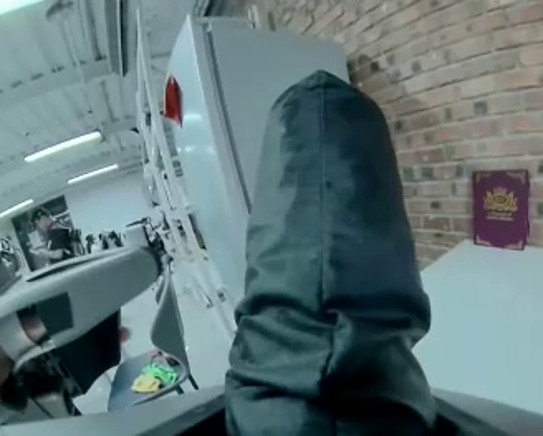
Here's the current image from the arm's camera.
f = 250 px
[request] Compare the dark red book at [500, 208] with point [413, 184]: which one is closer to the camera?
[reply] It's the dark red book at [500, 208].
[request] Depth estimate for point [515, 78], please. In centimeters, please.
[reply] Maybe 42.9 cm.
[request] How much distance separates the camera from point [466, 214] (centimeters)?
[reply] Approximately 64.5 cm.
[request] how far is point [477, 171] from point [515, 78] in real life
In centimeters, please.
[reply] Around 27.9 cm.
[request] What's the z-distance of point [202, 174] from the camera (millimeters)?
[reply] Maybe 828 mm.
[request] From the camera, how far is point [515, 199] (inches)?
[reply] 18.3 in, roughly.
